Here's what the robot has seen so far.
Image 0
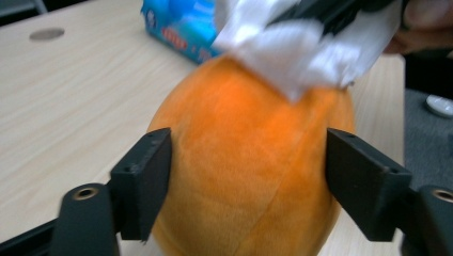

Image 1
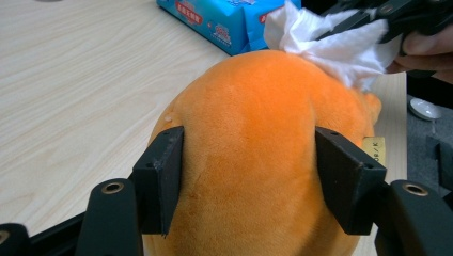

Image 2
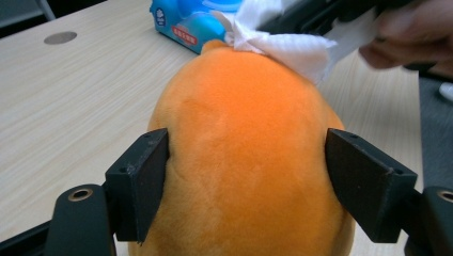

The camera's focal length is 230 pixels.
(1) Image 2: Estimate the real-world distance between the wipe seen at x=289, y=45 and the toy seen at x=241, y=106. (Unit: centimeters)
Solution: 5.2 cm
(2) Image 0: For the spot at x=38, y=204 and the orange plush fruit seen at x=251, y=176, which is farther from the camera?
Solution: the spot at x=38, y=204
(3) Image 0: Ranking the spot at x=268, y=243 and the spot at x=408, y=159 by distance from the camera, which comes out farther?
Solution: the spot at x=408, y=159
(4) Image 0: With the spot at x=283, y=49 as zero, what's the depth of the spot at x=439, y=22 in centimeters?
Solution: 2.0 cm
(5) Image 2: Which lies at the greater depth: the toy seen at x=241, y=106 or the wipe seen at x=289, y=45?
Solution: the wipe
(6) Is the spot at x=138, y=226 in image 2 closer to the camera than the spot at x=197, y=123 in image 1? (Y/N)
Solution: Y
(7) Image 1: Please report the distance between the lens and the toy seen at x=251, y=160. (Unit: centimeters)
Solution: 8.1 cm
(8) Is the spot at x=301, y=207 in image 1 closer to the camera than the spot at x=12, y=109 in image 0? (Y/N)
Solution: Y
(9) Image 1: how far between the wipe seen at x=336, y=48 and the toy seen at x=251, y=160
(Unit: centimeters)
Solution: 7.6 cm
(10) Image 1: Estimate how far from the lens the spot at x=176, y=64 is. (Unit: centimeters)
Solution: 27.2 cm
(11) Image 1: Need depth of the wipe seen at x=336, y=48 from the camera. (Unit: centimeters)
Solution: 11.4 cm
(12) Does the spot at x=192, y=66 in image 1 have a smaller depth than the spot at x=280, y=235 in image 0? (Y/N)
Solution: N
